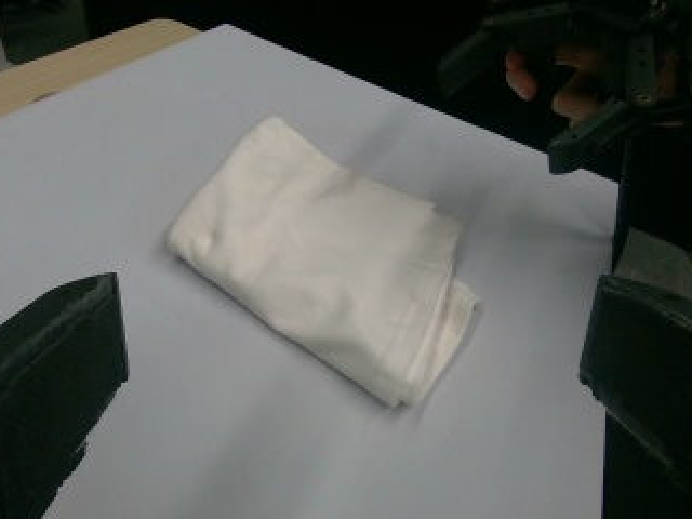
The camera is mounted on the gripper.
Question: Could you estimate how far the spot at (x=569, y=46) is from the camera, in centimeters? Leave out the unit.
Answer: 30.8

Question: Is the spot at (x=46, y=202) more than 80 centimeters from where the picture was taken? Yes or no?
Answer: no

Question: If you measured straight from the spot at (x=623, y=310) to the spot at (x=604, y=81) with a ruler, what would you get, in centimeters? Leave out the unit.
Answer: 23.2

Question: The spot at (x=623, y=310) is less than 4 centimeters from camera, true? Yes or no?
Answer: no

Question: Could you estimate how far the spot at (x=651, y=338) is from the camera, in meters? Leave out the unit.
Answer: 0.076

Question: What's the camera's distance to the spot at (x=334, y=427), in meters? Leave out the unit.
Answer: 0.257

